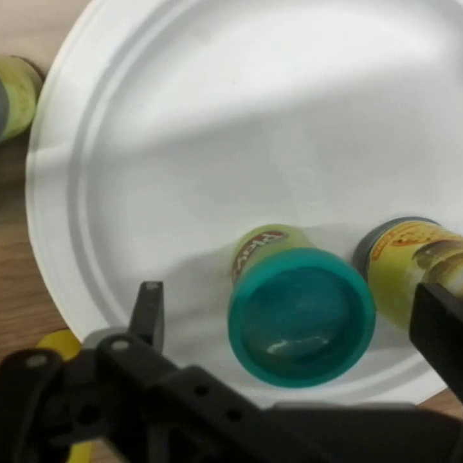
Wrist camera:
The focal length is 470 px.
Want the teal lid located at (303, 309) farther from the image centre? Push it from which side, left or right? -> left
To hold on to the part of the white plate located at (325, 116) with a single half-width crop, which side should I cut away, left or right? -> left
